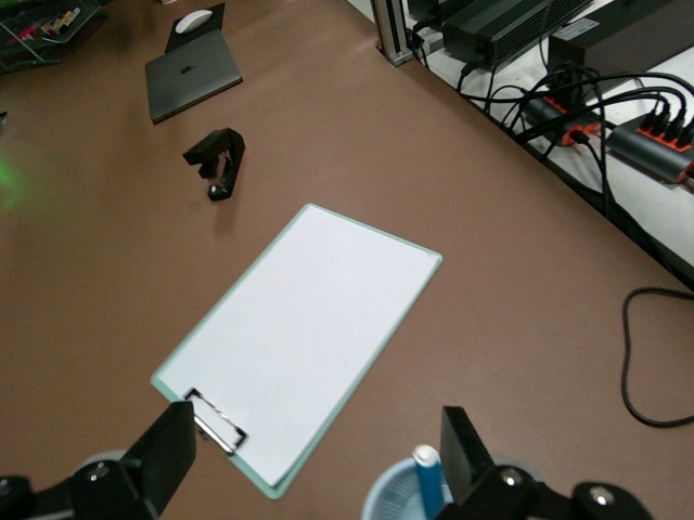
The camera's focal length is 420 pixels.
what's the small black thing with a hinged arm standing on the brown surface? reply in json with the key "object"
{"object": "stapler"}

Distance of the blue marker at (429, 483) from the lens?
0.266 m

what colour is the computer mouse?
white

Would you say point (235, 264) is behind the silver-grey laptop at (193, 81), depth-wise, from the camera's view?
Nope

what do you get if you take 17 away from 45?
it's 28

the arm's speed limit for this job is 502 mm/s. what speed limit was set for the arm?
the arm's speed limit is 502 mm/s.

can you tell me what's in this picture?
a brown table with a clipboard holding blank white paper, a stapler, a closed laptop, a mouse and some black cables, with black gripper parts at the bottom edge.

